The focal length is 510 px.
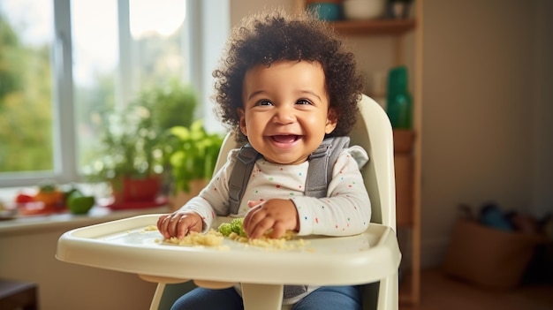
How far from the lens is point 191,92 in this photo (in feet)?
7.16

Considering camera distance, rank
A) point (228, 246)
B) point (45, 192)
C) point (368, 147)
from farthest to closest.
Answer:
1. point (45, 192)
2. point (368, 147)
3. point (228, 246)

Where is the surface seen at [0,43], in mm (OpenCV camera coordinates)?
(-1122, -452, 2092)

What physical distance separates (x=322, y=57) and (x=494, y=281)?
180 centimetres

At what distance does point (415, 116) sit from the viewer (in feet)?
6.93

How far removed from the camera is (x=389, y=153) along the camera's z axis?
1016 millimetres

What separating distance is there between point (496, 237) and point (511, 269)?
0.16m

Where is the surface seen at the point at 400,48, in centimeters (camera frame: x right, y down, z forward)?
(59, -51, 246)

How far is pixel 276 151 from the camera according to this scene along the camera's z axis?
3.01 feet

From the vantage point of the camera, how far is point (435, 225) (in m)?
2.70

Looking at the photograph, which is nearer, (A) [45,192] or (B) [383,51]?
(A) [45,192]

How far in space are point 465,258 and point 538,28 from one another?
131cm

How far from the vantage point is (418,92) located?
6.83ft

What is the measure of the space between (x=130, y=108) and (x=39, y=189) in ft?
1.55

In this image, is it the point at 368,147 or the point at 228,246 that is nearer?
the point at 228,246

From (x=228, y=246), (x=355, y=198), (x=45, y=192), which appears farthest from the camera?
(x=45, y=192)

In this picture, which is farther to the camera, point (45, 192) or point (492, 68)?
point (492, 68)

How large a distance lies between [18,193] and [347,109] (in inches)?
60.0

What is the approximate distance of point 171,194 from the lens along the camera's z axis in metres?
2.01

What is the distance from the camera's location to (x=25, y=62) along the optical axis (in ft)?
7.01

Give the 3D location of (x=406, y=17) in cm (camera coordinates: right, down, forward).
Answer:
(54, -57, 215)

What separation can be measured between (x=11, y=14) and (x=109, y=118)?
1.89 feet

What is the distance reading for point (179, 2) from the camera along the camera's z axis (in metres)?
2.41
